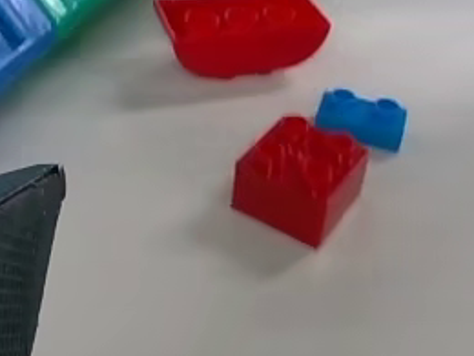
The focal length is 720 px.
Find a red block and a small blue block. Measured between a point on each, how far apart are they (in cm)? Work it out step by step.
Red block: at (301, 178), depth ~ 21.2 cm
Small blue block: at (374, 123), depth ~ 25.1 cm
Offset across the image ~ 3.3 cm
Depth offset = 25.1 - 21.2 = 3.9 cm
Total distance = sqrt(offset across the image**2 + depth offset**2) = sqrt(3.3**2 + 3.9**2) = 5.1 cm
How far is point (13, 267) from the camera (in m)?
0.080
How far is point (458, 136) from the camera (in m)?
0.256
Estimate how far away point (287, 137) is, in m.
0.225
